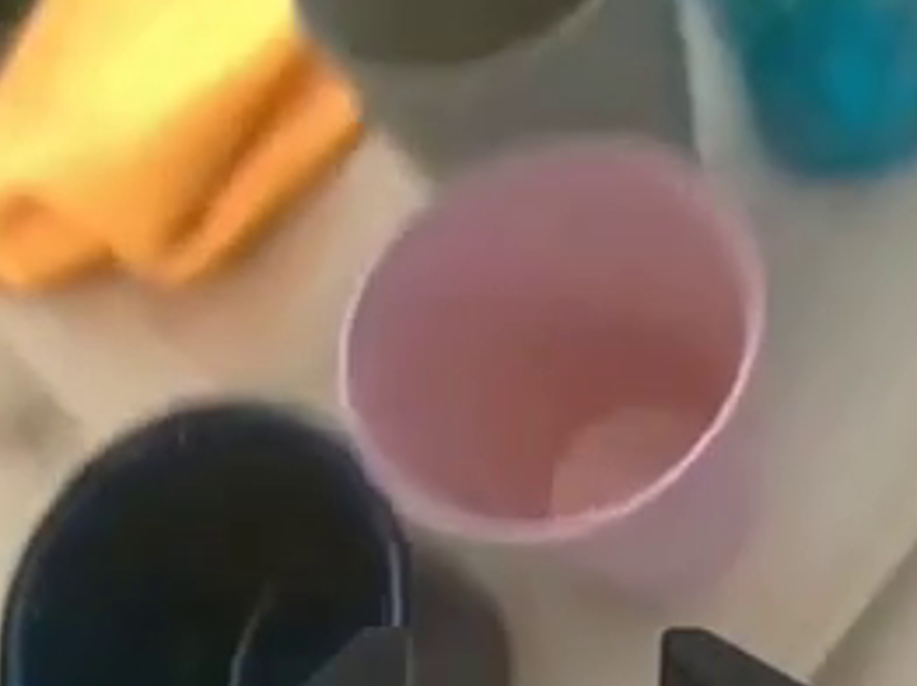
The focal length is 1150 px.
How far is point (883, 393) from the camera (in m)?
0.30
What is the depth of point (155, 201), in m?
0.41
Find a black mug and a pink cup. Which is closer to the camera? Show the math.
Black mug: pixel (218, 554), depth: about 31.2 cm
Pink cup: pixel (554, 337), depth: about 28.4 cm
Depths: 28.4 < 31.2
Answer: pink cup
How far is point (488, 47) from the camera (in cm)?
26.2
